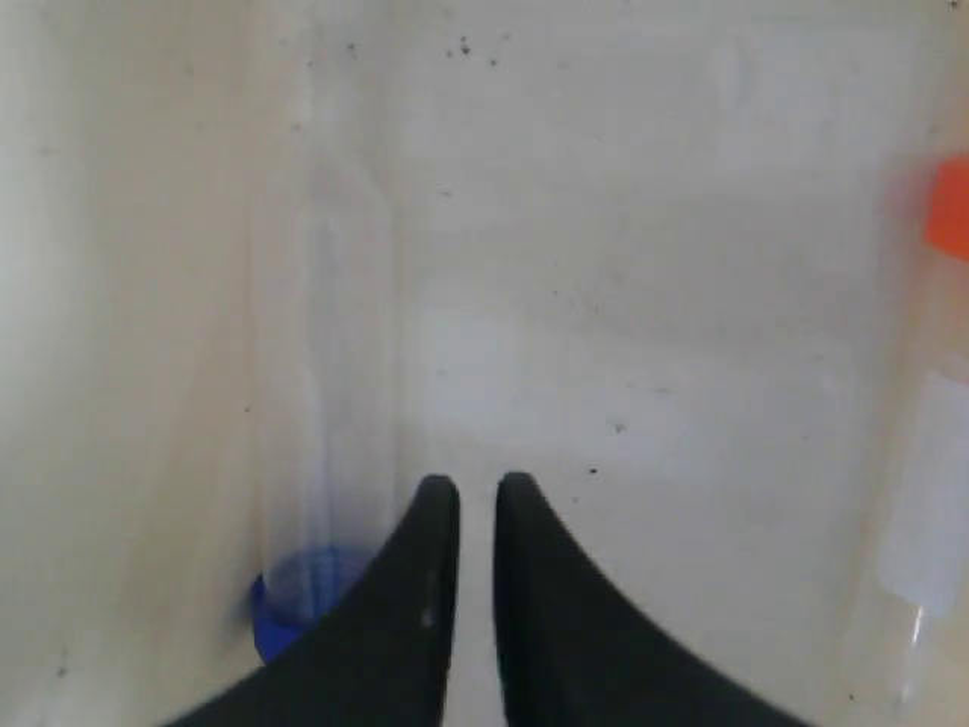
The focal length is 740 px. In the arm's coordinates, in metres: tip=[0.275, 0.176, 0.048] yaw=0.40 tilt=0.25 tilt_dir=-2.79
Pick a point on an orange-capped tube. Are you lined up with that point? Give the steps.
Orange-capped tube: pixel (906, 642)
Going straight down, the gripper lands at: (527, 414)
Gap right in the picture: about 0.080 m
Gap up in the picture: about -0.038 m
Picture right, in the arm's axes = (cos(yaw), sin(yaw)) = (cos(0.40), sin(0.40)) = (0.921, 0.389)
Picture up, in the arm's axes = (-sin(yaw), cos(yaw)) = (-0.389, 0.921)
Move = gap right * picture right + gap up * picture up = 0.080 * (0.921, 0.389) + (-0.038) * (-0.389, 0.921) = (0.088, -0.004) m
Target = tip + move = (0.275, 0.176) + (0.088, -0.004) = (0.363, 0.172) m
Distance to move = sqrt(0.088^2 + (-0.004)^2) = 0.088 m
Lined up (within 0.02 m)? 0.088 >= 0.02, so no
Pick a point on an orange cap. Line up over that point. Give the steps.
Orange cap: pixel (947, 227)
Going straight down, the gripper lands at: (527, 414)
Gap right in the picture: about 0.069 m
Gap up in the picture: about 0.047 m
Picture right, in the arm's axes = (cos(yaw), sin(yaw)) = (cos(0.40), sin(0.40)) = (0.921, 0.389)
Picture up, in the arm's axes = (-sin(yaw), cos(yaw)) = (-0.389, 0.921)
Move = gap right * picture right + gap up * picture up = 0.069 * (0.921, 0.389) + 0.047 * (-0.389, 0.921) = (0.045, 0.070) m
Target = tip + move = (0.275, 0.176) + (0.045, 0.070) = (0.320, 0.246) m
Distance to move = sqrt(0.045^2 + 0.070^2) = 0.083 m
Lined up before the move (within 0.02 m)? 0.083 >= 0.02, so no
